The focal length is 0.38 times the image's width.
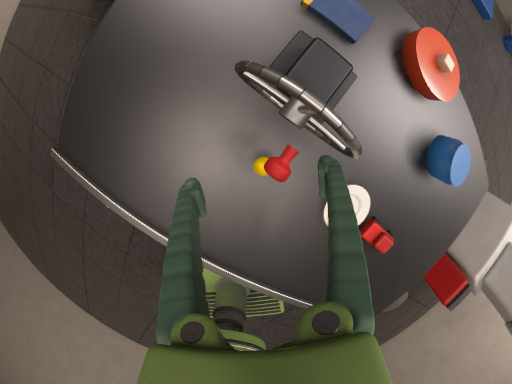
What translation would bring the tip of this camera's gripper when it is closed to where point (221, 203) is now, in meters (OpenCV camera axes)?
(-0.078, 0.037, 0.172)

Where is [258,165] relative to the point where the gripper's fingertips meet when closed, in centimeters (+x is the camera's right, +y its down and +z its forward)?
(0.0, -3.4, 10.5)

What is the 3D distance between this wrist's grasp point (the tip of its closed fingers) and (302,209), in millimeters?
209

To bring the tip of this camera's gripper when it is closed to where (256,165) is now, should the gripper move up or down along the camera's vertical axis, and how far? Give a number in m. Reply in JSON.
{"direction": "up", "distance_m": 0.034}

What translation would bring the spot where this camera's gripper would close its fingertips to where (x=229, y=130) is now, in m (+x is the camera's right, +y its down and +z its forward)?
(-0.054, -0.101, 0.112)

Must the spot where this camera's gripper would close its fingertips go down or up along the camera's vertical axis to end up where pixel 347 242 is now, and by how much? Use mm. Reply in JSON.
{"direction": "down", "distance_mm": 38}

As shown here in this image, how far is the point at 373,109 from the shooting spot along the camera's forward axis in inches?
12.66

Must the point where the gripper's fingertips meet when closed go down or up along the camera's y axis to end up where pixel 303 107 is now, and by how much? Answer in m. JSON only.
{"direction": "up", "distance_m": 0.072}

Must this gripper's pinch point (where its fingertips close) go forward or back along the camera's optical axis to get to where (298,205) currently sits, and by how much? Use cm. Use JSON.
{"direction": "forward", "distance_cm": 17.4}

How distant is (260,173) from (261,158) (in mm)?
27

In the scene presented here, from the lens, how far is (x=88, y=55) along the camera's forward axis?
252 mm

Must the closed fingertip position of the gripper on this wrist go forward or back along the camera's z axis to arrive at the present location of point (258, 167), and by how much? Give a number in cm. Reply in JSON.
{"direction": "forward", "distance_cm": 10.6}

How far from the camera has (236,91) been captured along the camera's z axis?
1.037 ft

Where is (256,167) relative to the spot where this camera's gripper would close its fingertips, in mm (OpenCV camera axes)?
(-4, -31, 109)

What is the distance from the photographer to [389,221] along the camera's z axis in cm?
42.9

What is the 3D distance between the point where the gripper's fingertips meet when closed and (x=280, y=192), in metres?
0.169

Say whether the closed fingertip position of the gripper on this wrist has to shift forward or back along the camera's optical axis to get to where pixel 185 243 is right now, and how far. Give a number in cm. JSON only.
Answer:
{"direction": "back", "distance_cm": 12.1}

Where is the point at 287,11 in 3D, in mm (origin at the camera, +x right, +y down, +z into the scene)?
(59, -340, 248)

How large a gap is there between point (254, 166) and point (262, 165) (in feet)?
0.058

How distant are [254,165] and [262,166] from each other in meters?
0.017
